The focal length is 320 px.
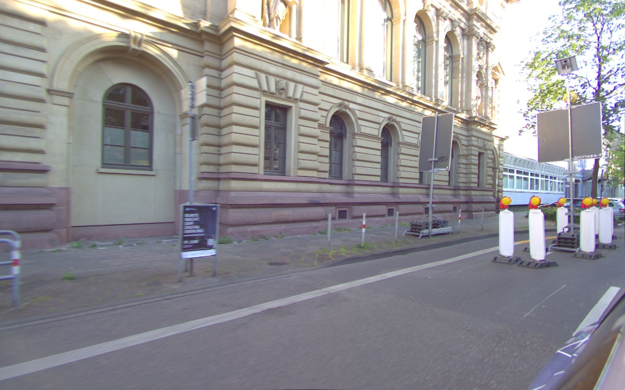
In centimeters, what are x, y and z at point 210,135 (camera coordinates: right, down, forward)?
(-282, -154, 928)

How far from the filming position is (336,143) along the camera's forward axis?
13.6 metres

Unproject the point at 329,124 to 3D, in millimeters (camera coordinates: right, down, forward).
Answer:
(804, -2430, 12248)

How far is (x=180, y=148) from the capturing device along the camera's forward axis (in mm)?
9411

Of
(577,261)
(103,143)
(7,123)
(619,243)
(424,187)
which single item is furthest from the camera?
(424,187)

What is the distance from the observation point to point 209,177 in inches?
365

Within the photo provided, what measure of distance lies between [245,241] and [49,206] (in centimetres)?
439

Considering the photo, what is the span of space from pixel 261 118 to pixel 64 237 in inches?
222

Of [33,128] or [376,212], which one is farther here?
[376,212]

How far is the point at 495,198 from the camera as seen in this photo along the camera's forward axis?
2076 centimetres

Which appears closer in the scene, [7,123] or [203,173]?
[7,123]

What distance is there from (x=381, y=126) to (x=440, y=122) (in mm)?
2645

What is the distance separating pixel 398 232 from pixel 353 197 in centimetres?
214

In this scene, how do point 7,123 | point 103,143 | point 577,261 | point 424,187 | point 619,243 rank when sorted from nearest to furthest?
point 7,123, point 577,261, point 103,143, point 619,243, point 424,187

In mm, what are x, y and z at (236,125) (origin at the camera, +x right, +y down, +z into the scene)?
(-2005, -1767, 9054)

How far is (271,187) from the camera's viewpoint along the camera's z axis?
976 cm

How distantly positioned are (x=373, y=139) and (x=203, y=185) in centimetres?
737

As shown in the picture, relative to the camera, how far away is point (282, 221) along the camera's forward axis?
996 cm

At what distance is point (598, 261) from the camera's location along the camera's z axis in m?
7.55

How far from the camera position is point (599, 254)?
26.7 feet

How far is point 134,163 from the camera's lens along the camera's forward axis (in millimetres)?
8920

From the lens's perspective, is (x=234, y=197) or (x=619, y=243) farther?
(x=619, y=243)

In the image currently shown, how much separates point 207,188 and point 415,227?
6.99 metres
